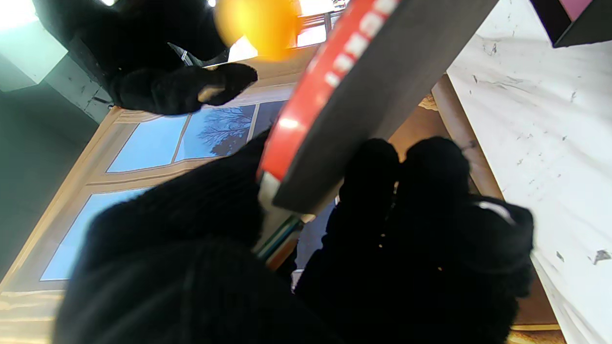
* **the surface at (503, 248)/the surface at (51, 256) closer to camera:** the surface at (503, 248)
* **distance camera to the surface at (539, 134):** 306 mm
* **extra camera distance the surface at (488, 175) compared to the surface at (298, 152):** 402 mm
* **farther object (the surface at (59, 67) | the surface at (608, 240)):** the surface at (59, 67)
